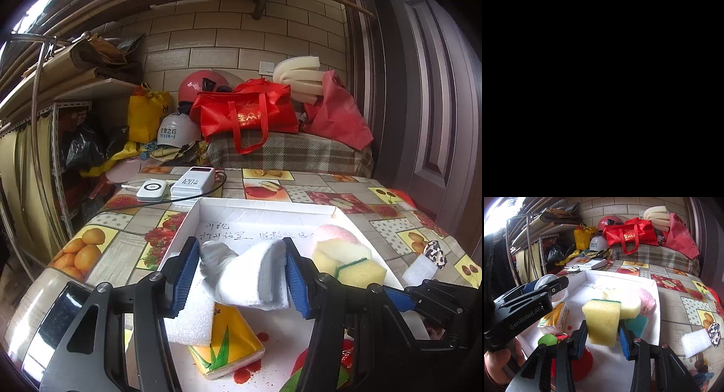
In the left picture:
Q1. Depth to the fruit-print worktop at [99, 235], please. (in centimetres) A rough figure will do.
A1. About 23 centimetres from the camera.

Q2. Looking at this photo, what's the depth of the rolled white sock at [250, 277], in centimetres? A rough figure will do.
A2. 8 centimetres from the camera.

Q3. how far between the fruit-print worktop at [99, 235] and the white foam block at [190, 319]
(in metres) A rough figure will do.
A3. I get 0.22 metres.

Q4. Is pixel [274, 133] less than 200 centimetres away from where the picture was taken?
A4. Yes.

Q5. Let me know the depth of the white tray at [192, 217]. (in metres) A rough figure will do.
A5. It's about 0.27 metres away.

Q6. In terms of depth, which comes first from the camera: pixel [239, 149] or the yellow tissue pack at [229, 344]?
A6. The yellow tissue pack at [229, 344] is closer.

